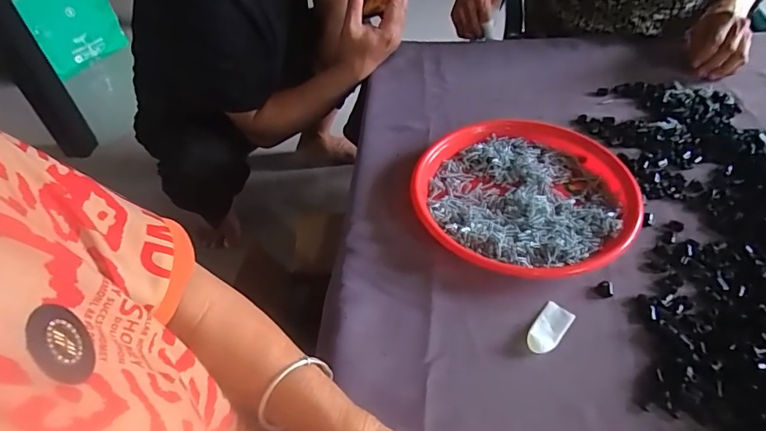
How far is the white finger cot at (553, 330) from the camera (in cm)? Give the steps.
Endpoints: (562, 307), (532, 352)
True size ≈ 4.9 cm
Size in the image = √((562 − 532)² + (352 − 307)²) = 54 px
Focal length ≈ 460 px
Depth = focal length × true size ÷ size in the image = 460 × 4.9 ÷ 54 = 41.7 cm
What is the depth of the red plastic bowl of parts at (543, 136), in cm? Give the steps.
Endpoints: (410, 200), (643, 200)
True size ≈ 26.3 cm
Size in the image = 643 − 410 = 233 px
Depth = focal length × true size ÷ size in the image = 460 × 26.3 ÷ 233 = 51.9 cm
